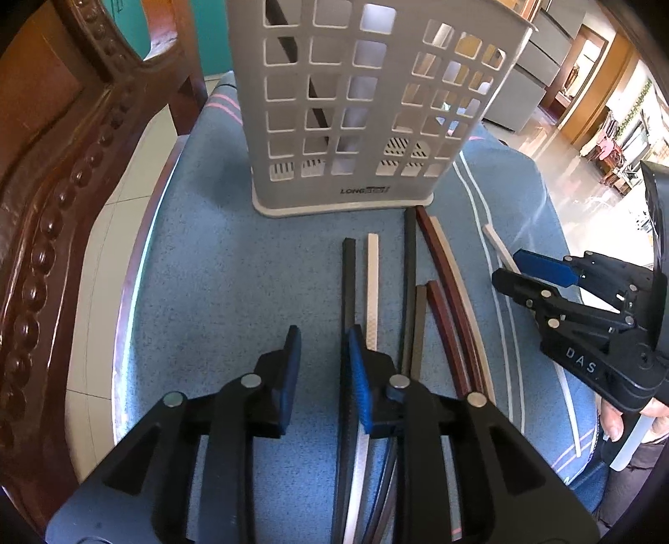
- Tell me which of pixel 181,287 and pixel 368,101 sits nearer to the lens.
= pixel 368,101
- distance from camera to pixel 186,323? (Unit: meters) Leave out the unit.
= 0.111
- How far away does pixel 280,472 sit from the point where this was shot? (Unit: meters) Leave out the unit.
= 0.095
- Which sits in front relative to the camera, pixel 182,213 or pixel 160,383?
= pixel 160,383
